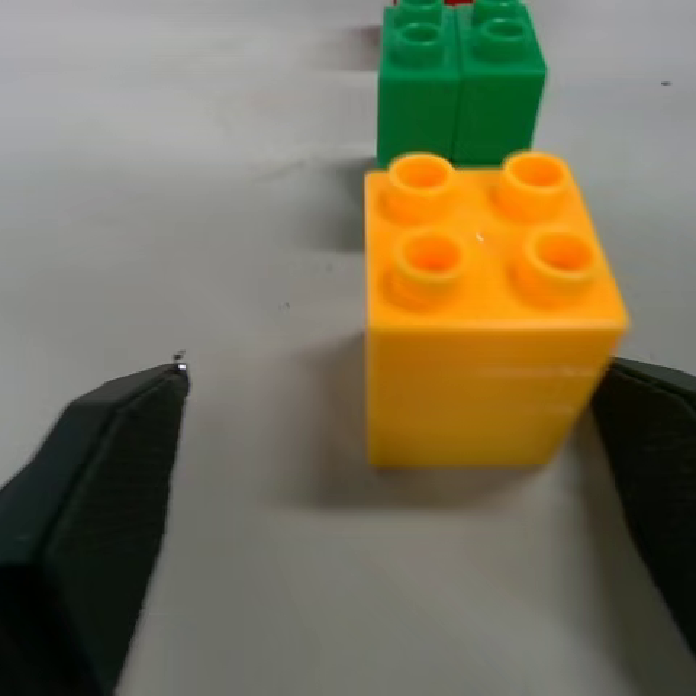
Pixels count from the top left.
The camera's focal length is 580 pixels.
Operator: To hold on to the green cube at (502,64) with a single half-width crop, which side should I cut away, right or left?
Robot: left
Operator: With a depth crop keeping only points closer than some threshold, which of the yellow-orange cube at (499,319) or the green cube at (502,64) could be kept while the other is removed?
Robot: the yellow-orange cube
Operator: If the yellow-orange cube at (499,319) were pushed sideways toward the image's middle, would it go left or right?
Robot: left
